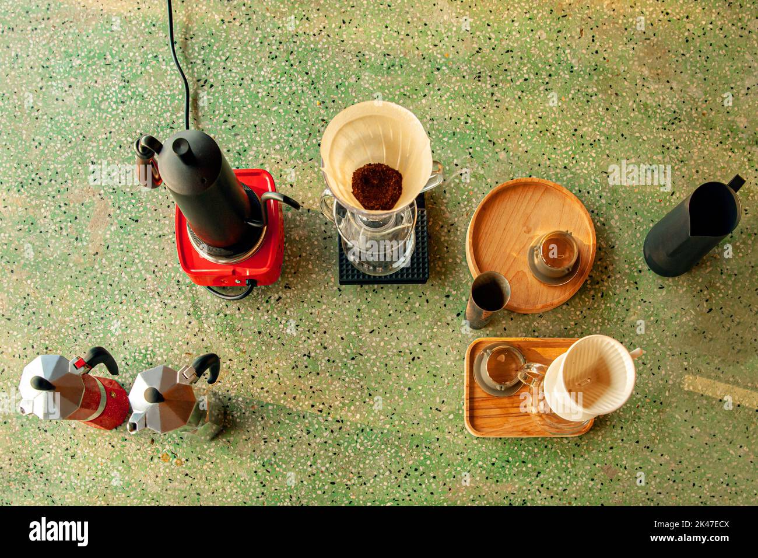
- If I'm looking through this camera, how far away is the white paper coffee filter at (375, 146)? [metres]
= 0.894
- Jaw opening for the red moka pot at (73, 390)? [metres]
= 0.100
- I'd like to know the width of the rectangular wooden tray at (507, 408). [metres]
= 0.162
